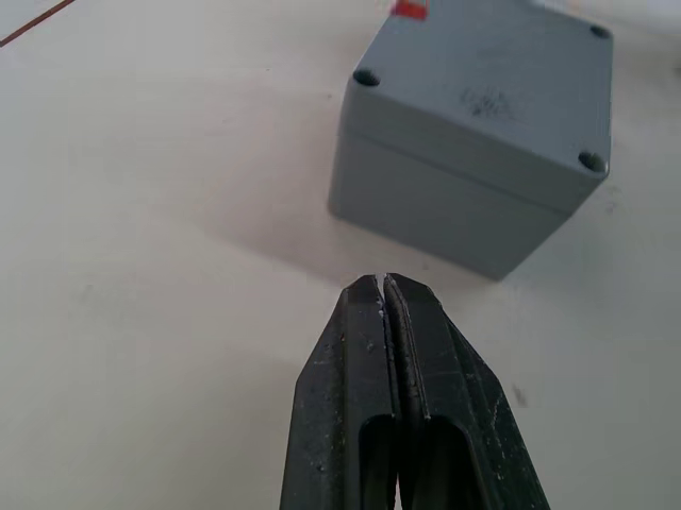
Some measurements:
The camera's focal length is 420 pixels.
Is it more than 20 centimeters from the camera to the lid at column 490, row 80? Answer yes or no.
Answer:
No
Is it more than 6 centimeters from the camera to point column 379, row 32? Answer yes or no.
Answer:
Yes
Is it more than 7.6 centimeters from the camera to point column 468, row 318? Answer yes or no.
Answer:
Yes
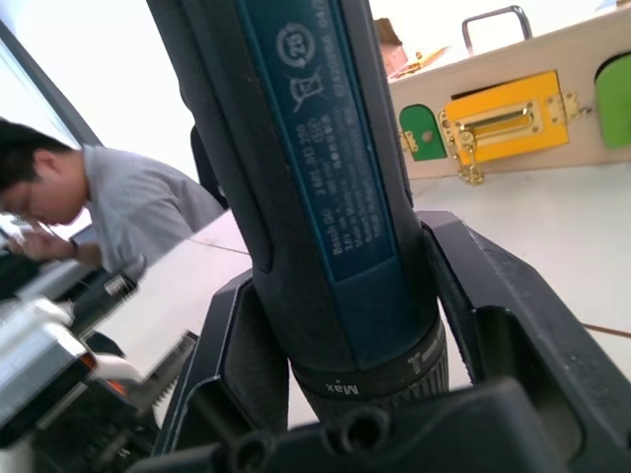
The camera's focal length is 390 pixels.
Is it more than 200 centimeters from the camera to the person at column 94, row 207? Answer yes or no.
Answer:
No
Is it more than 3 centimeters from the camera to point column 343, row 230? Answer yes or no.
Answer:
Yes
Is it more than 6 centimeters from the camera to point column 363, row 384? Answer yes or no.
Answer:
Yes
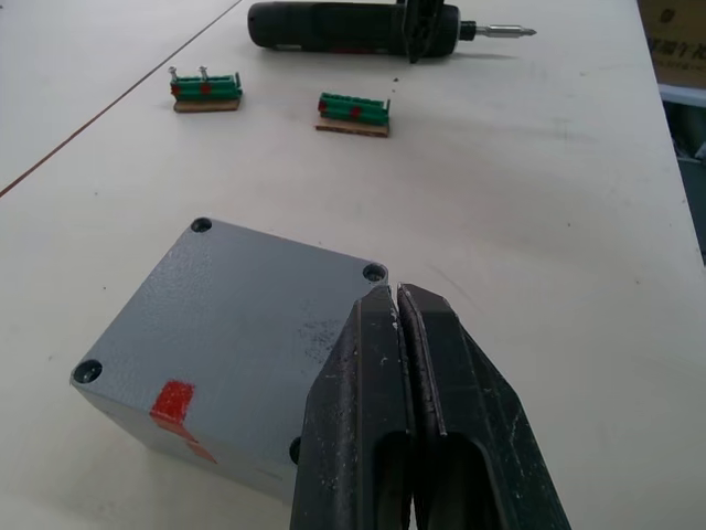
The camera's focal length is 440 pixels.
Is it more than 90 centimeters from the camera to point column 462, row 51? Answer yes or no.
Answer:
No
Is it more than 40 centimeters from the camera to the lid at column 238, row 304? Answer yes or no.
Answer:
No
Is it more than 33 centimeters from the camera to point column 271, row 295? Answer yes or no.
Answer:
No
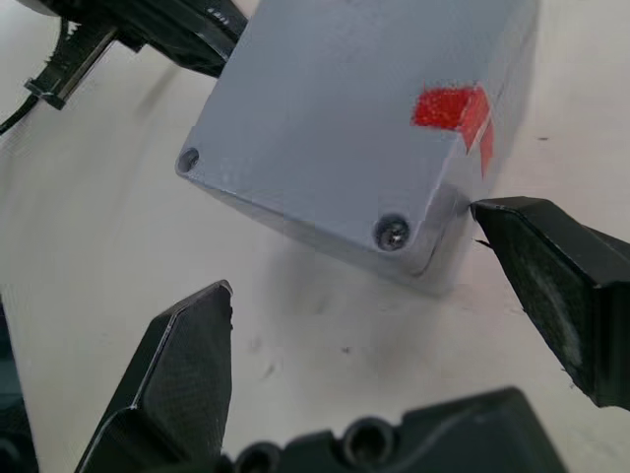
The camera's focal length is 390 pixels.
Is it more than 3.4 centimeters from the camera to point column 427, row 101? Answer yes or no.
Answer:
Yes
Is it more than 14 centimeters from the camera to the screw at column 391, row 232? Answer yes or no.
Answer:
No
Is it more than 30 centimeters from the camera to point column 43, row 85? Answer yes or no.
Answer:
No
